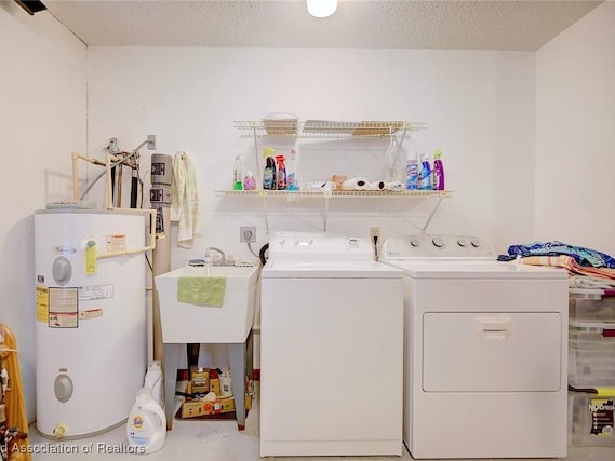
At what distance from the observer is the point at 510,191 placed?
84.2 inches

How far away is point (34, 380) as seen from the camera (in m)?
1.53

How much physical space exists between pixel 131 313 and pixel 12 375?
0.48 metres

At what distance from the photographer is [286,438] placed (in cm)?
132

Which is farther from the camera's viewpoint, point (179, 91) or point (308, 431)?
point (179, 91)

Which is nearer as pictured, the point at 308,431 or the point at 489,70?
the point at 308,431

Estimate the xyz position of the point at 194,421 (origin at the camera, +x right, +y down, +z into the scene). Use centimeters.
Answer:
(-60, 101, 159)

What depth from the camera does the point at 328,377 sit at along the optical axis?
1.32 m

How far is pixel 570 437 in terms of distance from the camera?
1.49 m

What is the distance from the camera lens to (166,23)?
1.75 m

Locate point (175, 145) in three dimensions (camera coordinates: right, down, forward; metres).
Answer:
(-0.88, -0.57, 1.99)

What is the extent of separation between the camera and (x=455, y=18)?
70.2 inches

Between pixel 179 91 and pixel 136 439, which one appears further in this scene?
pixel 179 91

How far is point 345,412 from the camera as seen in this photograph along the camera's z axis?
1.33 meters

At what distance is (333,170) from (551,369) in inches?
59.3

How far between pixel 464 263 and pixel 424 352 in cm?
59

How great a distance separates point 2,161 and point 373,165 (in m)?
2.02

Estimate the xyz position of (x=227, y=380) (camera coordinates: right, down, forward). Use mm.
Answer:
(-455, 848, 1699)

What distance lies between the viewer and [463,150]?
2.11m

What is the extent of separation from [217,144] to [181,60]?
0.60 meters

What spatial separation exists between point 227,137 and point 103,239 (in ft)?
3.28
